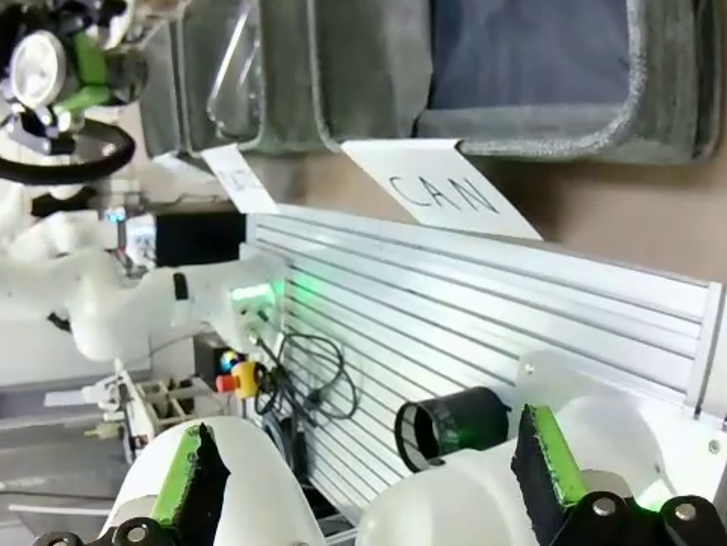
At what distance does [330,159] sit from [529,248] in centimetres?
25.8

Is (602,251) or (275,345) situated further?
(275,345)

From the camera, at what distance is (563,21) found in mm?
310

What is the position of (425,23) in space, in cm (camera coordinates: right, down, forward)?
(5.4, -21.4, 44.0)

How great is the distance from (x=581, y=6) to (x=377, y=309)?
1.615ft

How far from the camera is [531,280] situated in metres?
0.46

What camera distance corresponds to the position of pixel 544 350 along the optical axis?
17.68 inches

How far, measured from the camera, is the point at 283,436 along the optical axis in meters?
1.02

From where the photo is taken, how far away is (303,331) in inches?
36.92

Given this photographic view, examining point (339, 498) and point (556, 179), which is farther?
point (339, 498)

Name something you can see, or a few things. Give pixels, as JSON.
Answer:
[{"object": "basket", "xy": [547, 130]}]

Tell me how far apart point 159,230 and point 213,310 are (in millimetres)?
874

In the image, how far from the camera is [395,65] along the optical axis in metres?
0.46

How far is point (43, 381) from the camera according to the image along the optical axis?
493.9cm

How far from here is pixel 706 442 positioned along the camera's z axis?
0.29 meters

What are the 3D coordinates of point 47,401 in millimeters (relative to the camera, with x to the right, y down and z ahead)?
(-3100, 1231, 4697)

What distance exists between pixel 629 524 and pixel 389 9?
45.6 centimetres
